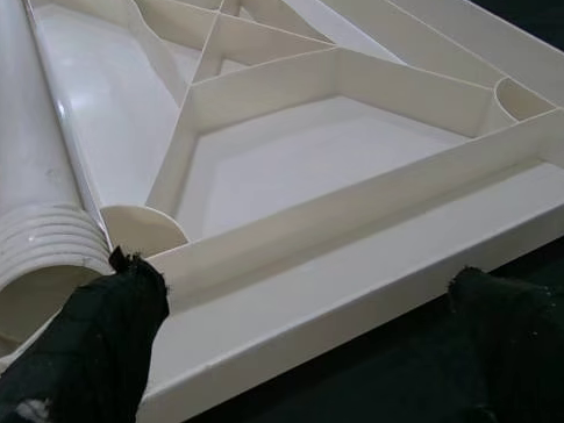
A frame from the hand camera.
Please compute the straight-line distance between the spot at pixel (249, 392) and the spot at pixel (297, 31). (Unit: metres)
0.259m.

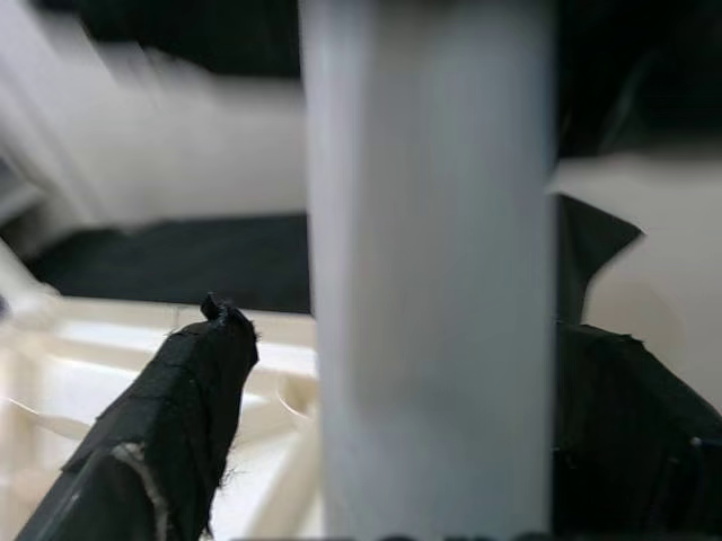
Please compute the straight-line distance between the spot at pixel (214, 337) and the spot at pixel (423, 396). (Unit: metres)
0.040m.

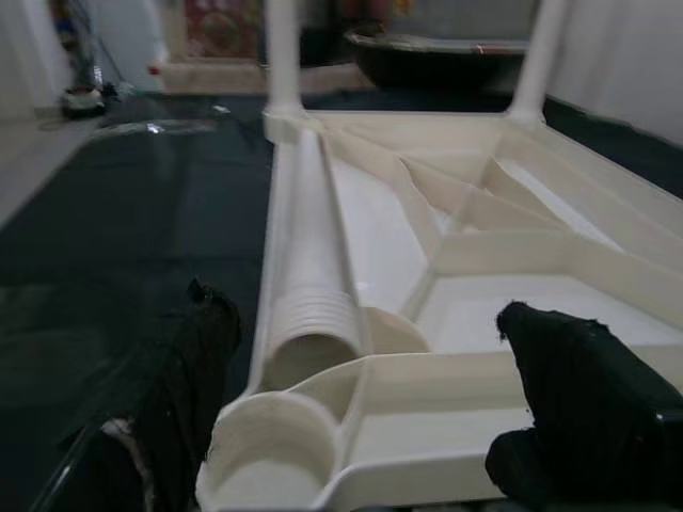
Please compute the straight-line distance between the spot at pixel (558, 164) and the spot at pixel (202, 184). (Unit: metres)
0.374m.

